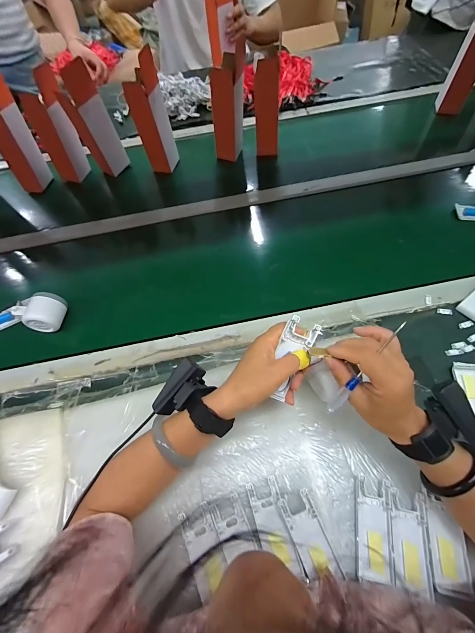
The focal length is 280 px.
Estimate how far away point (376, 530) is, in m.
0.335
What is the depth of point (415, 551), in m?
0.327
